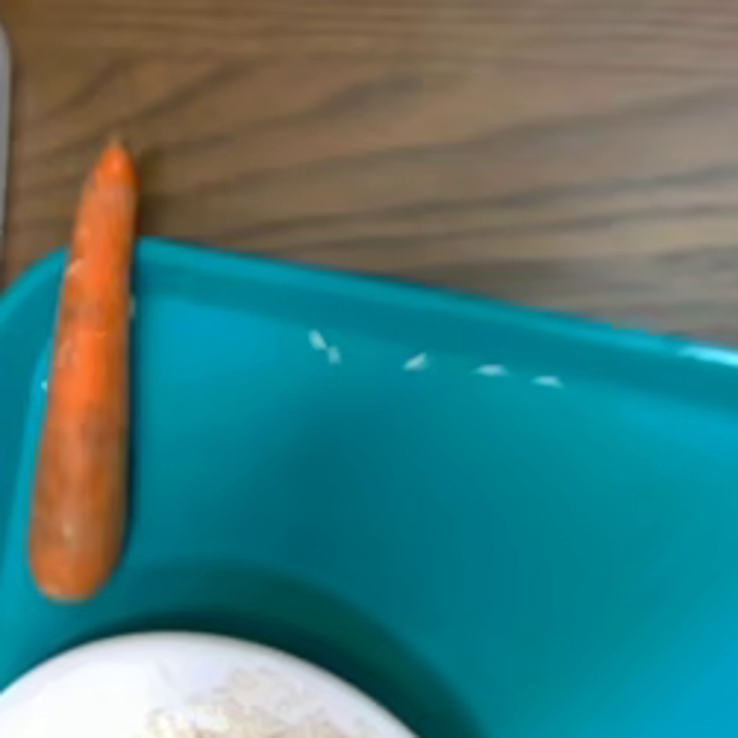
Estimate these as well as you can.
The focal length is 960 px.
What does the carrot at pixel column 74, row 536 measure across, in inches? 0.8 inches
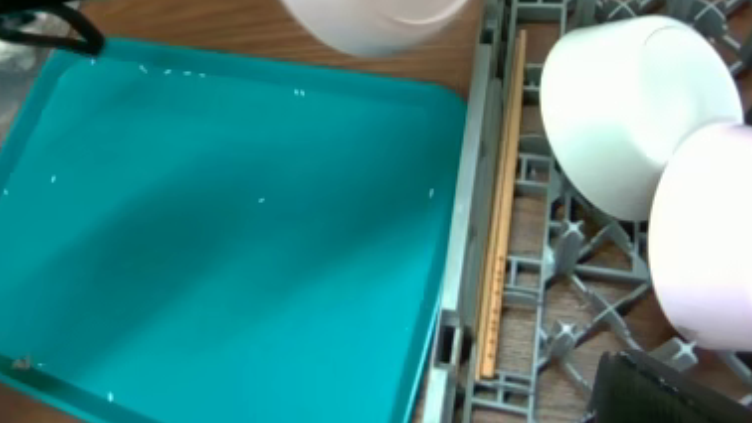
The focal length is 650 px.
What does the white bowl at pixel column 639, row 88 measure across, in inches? 4.1 inches
